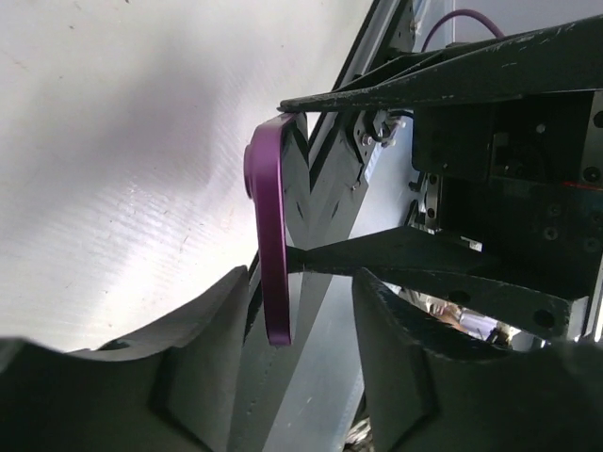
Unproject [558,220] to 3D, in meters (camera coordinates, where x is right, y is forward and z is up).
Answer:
(0.102, 0.147, 0.004)

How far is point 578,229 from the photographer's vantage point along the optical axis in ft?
0.463

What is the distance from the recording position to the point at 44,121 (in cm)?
14.3

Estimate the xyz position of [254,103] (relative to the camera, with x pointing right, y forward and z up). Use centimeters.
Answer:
(-3.3, 25.2, 8.8)

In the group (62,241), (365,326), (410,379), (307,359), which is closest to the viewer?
(410,379)

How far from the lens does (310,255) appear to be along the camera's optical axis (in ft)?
0.607

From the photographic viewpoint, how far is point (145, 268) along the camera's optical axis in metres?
0.206

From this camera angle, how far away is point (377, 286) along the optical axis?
0.118 m

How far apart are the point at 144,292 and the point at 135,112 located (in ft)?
0.322

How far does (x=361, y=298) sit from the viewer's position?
0.124 m

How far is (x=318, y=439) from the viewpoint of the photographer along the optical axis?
605 mm

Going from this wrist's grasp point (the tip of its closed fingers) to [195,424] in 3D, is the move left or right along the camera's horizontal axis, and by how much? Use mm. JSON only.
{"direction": "left", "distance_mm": 22}

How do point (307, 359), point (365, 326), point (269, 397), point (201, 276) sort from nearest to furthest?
point (365, 326) < point (201, 276) < point (269, 397) < point (307, 359)

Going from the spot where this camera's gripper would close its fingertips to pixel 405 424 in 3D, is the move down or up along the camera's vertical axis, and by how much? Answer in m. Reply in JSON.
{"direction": "down", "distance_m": 0.020}

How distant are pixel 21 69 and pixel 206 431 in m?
0.141

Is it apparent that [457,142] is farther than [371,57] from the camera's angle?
No

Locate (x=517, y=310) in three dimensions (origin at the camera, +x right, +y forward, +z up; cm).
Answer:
(8.8, 15.0, -3.2)

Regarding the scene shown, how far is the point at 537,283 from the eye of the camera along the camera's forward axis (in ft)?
0.494

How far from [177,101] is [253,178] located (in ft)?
0.405

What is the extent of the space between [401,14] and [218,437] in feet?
1.554

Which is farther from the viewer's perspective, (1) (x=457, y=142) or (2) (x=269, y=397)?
(2) (x=269, y=397)

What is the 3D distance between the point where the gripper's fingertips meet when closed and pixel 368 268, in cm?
3.9

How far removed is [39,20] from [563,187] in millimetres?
208

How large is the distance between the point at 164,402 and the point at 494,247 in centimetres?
16.4

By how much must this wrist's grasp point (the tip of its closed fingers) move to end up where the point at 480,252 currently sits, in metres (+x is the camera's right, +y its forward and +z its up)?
(0.088, 0.030, 0.007)

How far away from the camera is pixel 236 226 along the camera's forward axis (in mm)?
268

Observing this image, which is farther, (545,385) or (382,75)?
(382,75)
